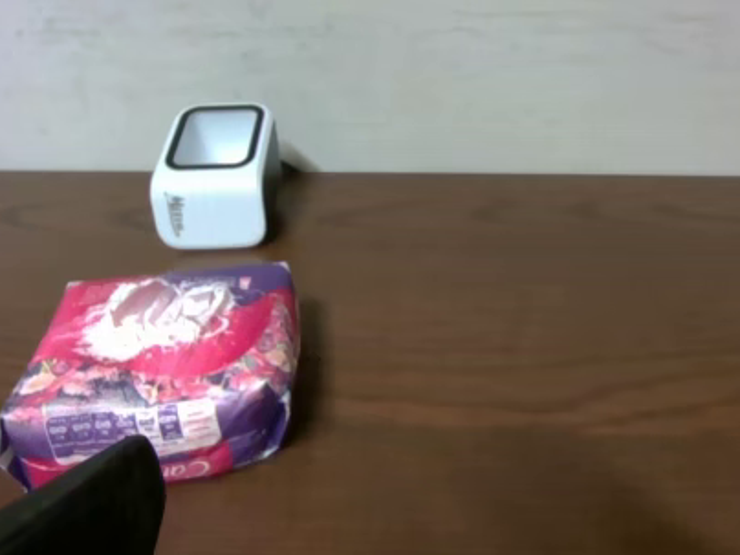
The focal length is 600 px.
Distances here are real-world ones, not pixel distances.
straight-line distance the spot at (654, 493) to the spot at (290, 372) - 0.183 metres.
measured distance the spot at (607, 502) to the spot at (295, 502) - 0.146 metres.
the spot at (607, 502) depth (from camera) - 0.267 metres.
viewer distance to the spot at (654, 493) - 0.267 metres.
